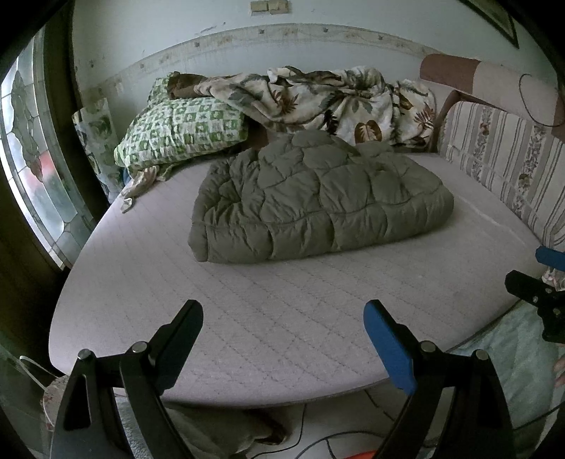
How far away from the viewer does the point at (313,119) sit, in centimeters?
71.1 cm
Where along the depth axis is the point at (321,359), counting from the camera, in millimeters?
252 mm
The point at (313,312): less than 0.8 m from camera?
yes
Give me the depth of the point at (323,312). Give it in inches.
11.9 in
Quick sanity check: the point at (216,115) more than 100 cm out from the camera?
no
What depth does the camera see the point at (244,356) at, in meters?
0.264 m
